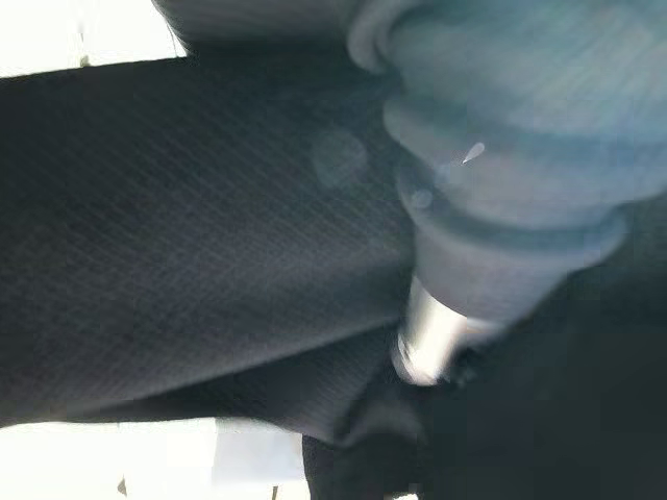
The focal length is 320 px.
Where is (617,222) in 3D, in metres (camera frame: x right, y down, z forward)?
(0.055, -0.009, 0.065)

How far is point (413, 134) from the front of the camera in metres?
0.064

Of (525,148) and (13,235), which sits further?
(13,235)

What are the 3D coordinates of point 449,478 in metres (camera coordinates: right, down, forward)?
(0.030, 0.058, 0.091)

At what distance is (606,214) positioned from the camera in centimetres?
6.3

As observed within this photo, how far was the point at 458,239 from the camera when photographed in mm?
66

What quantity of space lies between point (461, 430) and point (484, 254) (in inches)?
2.17

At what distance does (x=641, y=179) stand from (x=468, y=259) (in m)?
0.030

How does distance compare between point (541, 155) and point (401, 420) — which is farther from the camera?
point (401, 420)

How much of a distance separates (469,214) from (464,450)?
67 millimetres

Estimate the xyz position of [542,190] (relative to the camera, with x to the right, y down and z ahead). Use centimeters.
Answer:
(3.4, -1.3, 5.5)

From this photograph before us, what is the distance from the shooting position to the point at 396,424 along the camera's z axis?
106 mm

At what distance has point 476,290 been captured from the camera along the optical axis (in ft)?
0.234

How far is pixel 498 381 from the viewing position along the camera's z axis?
8.7cm

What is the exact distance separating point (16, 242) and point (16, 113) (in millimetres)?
36

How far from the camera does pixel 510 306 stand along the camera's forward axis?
73 mm

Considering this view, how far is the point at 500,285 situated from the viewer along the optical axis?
0.070 meters

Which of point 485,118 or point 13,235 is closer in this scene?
point 485,118

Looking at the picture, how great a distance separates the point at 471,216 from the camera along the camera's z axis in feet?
0.213

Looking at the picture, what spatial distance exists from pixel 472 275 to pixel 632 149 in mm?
35
